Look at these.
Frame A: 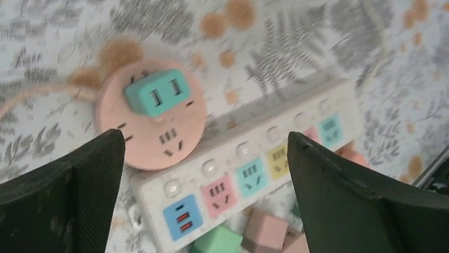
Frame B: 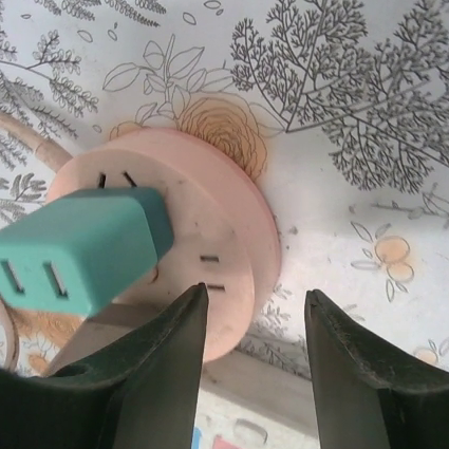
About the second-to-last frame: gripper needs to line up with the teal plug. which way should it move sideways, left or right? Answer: left
